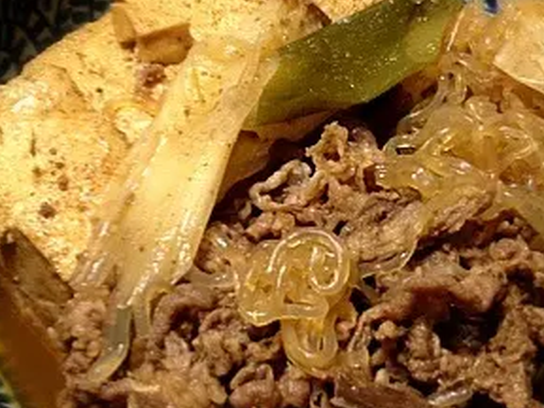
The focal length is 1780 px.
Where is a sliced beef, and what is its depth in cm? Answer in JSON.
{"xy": [401, 378], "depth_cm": 27.6}
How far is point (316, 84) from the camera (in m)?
0.300
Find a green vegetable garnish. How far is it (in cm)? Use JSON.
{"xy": [359, 53], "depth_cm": 30.5}
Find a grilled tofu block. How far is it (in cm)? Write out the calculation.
Location: (34, 163)
Edge pixels: (2, 84), (68, 282)
Size in the image = sqrt((68 - 2)**2 + (282 - 84)**2) = 209 px
Physical size ~ 3.6 cm
Distance = focal length * physical size / size in the image = 1780 * 3.6 / 209 = 30.7 cm
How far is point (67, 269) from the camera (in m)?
0.294
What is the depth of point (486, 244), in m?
0.287
